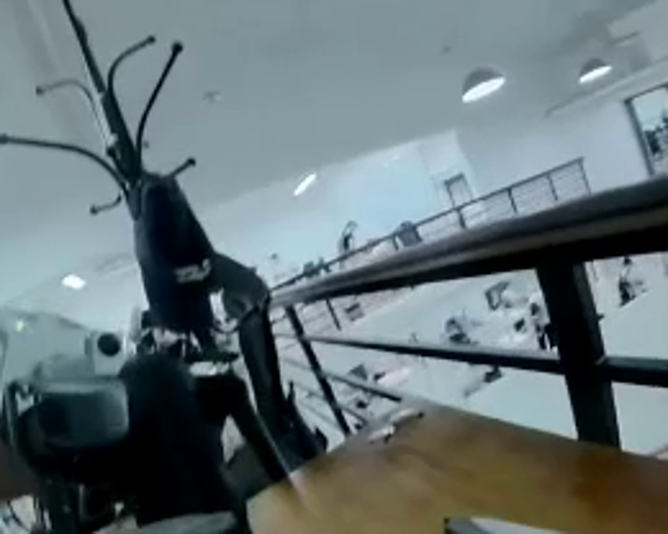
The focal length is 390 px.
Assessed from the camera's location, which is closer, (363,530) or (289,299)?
(363,530)

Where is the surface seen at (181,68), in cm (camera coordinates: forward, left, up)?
(340.4, 141.6, 190.0)

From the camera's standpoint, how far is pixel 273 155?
15.674 feet

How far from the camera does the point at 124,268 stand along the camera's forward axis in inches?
178.89

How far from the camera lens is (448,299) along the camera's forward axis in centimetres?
506.5

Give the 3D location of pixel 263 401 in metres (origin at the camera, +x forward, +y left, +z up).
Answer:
(1.298, 0.253, -0.473)

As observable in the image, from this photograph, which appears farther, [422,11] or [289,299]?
[422,11]

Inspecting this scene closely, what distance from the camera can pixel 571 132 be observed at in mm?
5665

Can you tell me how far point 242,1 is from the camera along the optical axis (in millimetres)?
3122

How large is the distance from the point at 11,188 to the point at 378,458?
4421mm

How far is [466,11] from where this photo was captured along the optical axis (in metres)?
4.007

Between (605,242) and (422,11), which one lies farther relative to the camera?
(422,11)

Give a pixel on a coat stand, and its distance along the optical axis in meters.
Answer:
[160,255], 0.609 meters

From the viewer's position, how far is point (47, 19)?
2.252 m

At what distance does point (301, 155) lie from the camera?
4.989m

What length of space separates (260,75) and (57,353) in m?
4.240

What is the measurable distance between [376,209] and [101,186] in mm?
3596

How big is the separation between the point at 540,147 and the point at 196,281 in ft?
21.440
